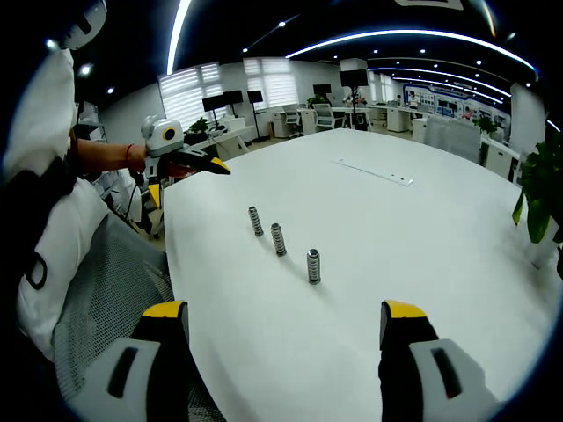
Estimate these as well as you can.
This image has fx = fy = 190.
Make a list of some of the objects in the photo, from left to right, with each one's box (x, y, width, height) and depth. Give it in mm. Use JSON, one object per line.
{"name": "white window blind", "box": [159, 63, 66, 68], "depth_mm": 3188}
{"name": "green potted plant", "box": [185, 118, 23, 27], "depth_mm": 2034}
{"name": "white office desk", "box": [190, 126, 65, 27], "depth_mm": 2141}
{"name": "black computer monitor", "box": [202, 95, 23, 17], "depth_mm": 3571}
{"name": "black computer monitor", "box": [223, 91, 20, 14], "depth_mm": 3772}
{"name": "white window blind", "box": [244, 58, 54, 51], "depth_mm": 4204}
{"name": "black computer monitor", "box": [247, 91, 16, 13], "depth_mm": 4107}
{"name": "metal spring", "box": [248, 207, 15, 29], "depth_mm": 317}
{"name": "metal spring", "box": [271, 223, 16, 33], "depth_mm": 270}
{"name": "metal spring", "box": [307, 249, 14, 35], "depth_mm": 213}
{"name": "green potted plant", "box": [307, 94, 20, 15], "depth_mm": 3514}
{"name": "black computer monitor", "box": [313, 84, 19, 12], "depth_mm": 4883}
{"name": "gray mesh chair", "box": [313, 104, 31, 24], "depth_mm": 3322}
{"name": "black computer monitor", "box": [340, 69, 29, 18], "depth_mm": 2631}

